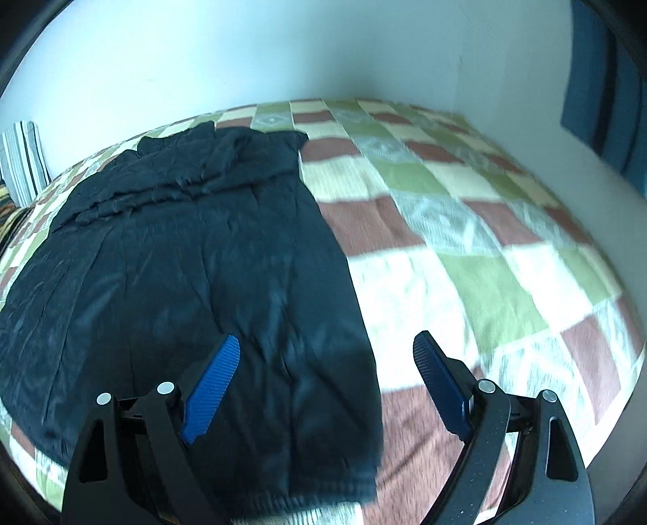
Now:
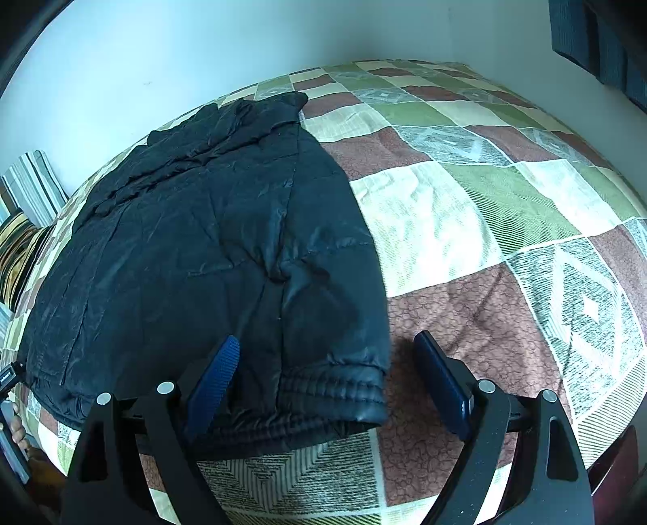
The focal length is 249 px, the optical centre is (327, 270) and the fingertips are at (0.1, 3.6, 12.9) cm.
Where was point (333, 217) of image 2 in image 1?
[334, 310]
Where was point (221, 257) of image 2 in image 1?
[215, 328]
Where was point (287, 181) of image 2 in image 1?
[286, 258]
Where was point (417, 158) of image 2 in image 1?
[413, 240]
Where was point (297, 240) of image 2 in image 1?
[301, 334]
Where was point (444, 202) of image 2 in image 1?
[434, 300]
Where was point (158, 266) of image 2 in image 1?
[146, 321]
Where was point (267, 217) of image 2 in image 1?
[266, 299]
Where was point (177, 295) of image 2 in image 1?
[169, 362]
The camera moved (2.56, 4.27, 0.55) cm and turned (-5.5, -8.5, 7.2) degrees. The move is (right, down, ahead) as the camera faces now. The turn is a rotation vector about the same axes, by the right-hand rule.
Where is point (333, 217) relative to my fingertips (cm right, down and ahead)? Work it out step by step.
Same point in image 1: (334, 310)
Lens distortion: small
Corrected for the turn = (334, 310) rotated by (5.5, 8.5, -7.2) degrees = (375, 283)
Parallax in y = 283 - 217 = 66 px
Pixels from centre = 283 - 270 = 13 px
Depth = (focal length * move down - pixels from centre * move ahead) / parallax = (249 * 4.27 - 13 * 0.55) / 66 = (1063.23 - 7.15) / 66 = 1056.08 / 66 = 16.0 cm
Right of the camera = (x - centre x) * depth / focal length = (333 - 327) * 16.0 / 249 = 0.4 cm
Down from the camera = (y - centre y) * depth / focal length = (217 - 270) * 16.0 / 249 = -3.4 cm
Offset = (right, down, depth) - fingertips = (0.4, -3.4, 16.0) - (0.1, 3.6, 12.9) = (0.3, -7.0, 3.1) cm
If I closed now, would that point be between the fingertips? no
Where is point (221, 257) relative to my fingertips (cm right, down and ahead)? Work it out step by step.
Same point in image 1: (215, 328)
Lens distortion: too large to triangulate
Depth by eye: about 15.1 cm
Right of the camera: about -6.9 cm
Down from the camera: about -0.8 cm
Offset = (right, down, depth) - fingertips = (-6.9, -0.8, 15.1) - (0.1, 3.6, 12.9) = (-7.0, -4.4, 2.2) cm
If I closed now, would that point be between the fingertips? no
